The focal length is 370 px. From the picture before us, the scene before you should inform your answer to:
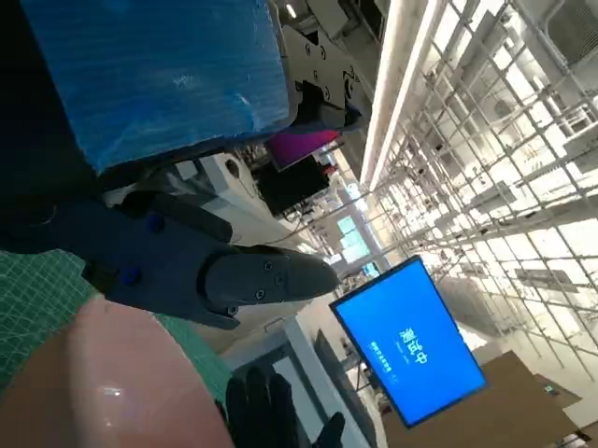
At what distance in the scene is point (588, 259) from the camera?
3479 mm

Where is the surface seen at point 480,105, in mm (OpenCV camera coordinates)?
(1943, -1292, 3865)

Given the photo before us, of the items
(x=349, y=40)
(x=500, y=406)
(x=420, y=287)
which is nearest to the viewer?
(x=420, y=287)

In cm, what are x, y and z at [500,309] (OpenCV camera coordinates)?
(285.1, 117.2, 512.3)

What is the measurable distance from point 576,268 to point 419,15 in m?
2.987

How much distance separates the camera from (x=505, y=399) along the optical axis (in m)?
3.014

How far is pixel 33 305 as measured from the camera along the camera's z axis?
31.1 cm

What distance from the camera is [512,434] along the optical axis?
2.891 meters

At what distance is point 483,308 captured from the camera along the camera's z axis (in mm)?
5279

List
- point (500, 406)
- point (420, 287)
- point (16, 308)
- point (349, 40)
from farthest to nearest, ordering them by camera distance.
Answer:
point (349, 40), point (500, 406), point (420, 287), point (16, 308)

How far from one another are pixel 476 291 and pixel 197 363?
560.5 cm

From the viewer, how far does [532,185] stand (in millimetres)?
3726

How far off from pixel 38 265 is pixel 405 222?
5.694 metres

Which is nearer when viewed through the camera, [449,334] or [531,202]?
[449,334]

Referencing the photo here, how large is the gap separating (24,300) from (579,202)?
3.960 metres

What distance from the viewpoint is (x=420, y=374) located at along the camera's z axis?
1.260 metres

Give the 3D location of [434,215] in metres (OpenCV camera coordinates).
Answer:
(2.115, -0.173, 5.647)

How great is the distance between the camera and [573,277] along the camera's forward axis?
3.777 meters

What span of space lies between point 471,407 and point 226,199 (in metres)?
2.840

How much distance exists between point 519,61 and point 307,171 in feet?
8.095

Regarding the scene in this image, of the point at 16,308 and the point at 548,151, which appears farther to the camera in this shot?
the point at 548,151

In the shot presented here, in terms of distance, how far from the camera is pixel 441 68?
416.3 cm
